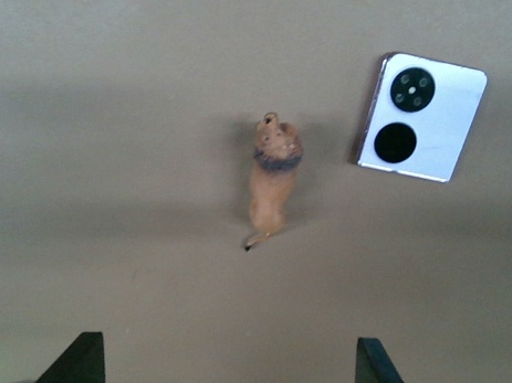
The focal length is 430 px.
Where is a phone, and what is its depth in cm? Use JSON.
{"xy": [422, 118], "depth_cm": 31.0}
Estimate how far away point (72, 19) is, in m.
0.30
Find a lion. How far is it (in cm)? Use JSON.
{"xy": [273, 179], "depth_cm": 28.0}
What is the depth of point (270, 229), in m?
0.31
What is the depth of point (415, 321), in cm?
39.3
